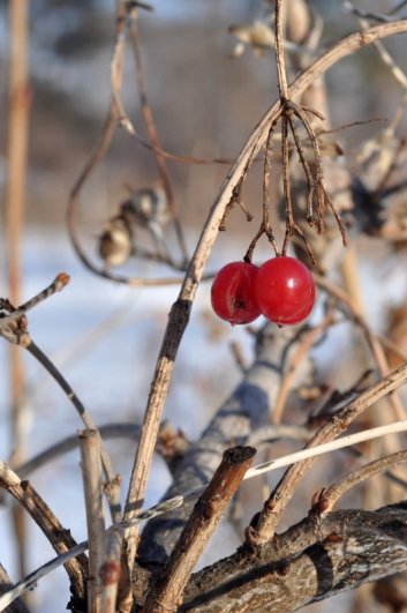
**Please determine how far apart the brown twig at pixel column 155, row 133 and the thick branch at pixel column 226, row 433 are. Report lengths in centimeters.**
6.5 centimeters

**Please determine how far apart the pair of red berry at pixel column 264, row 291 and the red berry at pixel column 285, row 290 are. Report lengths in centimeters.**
0.3 centimeters

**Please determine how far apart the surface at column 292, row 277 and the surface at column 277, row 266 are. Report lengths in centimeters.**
0.3 centimeters

